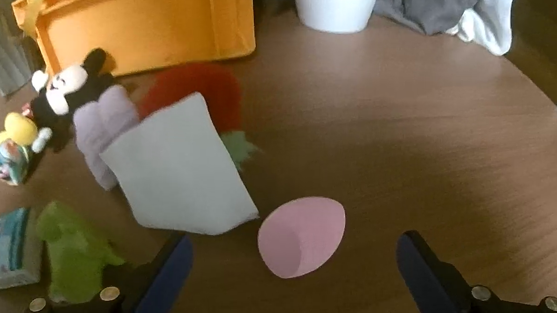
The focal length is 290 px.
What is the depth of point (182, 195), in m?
0.15
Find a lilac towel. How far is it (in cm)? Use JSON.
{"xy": [99, 121], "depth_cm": 17.3}
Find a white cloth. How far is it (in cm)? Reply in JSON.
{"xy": [172, 165], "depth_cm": 15.0}
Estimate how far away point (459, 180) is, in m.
0.20
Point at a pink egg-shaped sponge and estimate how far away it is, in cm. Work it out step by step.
Pixel: (304, 231)
Endpoints: (260, 253), (345, 218)
Size in pixels = √((345 − 260)² + (253 − 218)²) = 92 px
Physical size ≈ 4.8 cm
Depth = focal length × physical size / size in pixels = 290 × 4.8 / 92 = 15.1 cm
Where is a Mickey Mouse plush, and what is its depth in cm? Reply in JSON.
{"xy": [79, 85], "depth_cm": 21.0}
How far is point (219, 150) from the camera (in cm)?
16.0
